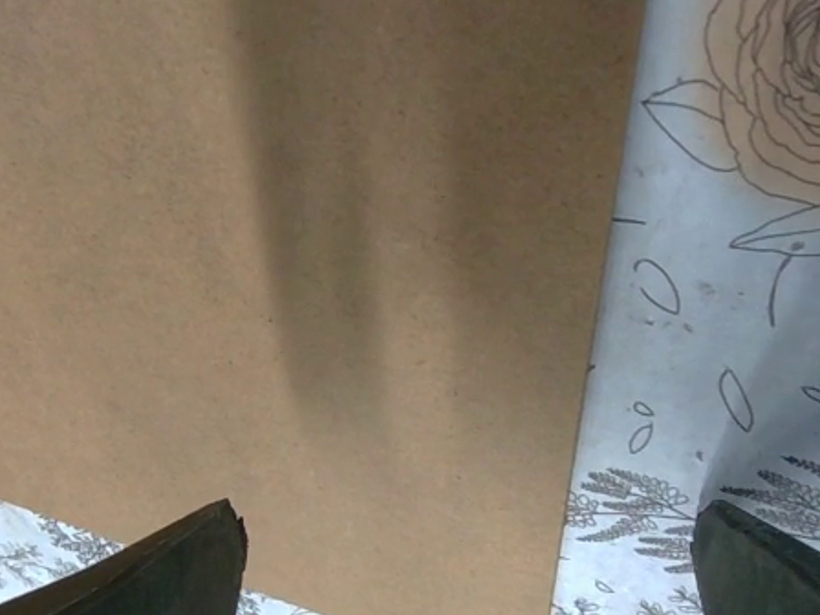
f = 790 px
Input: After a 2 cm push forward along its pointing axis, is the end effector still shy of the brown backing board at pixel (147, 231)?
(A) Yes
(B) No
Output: A
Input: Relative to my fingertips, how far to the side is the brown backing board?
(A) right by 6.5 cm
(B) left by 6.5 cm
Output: B
